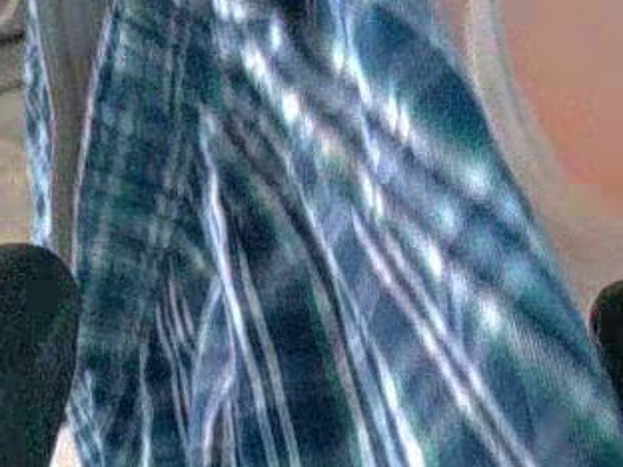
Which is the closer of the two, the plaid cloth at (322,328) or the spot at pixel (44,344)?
the spot at pixel (44,344)
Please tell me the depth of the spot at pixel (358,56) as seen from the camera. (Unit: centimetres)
12.0 centimetres
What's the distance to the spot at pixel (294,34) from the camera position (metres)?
0.138 metres
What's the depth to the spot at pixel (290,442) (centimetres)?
13.5 centimetres
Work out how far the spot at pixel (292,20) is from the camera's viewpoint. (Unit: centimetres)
13.8 centimetres
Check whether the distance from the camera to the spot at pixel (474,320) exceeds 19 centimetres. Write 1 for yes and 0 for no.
0
